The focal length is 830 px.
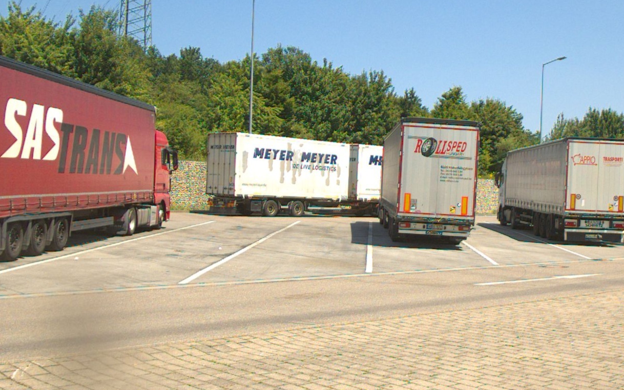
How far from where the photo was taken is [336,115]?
58128mm

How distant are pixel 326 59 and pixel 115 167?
38987 mm

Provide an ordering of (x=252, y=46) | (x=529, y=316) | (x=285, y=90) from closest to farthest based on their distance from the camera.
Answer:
(x=529, y=316)
(x=252, y=46)
(x=285, y=90)

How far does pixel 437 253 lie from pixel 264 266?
7.14m

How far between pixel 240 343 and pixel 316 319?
2702 mm

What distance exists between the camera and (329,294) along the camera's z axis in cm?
1383

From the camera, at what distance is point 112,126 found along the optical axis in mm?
24113

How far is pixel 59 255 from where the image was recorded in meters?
20.1

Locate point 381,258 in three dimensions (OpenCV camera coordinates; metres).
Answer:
(1.87, 1.64, 22.29)

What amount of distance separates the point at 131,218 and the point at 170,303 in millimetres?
14755

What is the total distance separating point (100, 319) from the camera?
10.9 m

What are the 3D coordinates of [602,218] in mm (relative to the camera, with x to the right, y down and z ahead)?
(11852, 888, 32905)

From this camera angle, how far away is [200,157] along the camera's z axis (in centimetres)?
4911

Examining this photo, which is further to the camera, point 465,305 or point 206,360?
point 465,305

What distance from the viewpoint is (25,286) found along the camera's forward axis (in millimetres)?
14762

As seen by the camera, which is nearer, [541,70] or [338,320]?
[338,320]

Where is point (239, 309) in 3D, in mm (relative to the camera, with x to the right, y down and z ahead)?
(-1011, 1531, 11694)

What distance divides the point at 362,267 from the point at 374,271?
2.56 ft

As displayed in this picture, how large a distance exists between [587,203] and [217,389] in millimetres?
27517

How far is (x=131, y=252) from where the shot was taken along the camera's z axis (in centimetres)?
2130

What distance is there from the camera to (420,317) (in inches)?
390

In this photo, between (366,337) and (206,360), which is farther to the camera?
(366,337)

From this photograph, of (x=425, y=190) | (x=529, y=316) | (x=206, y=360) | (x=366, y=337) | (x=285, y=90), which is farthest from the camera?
(x=285, y=90)
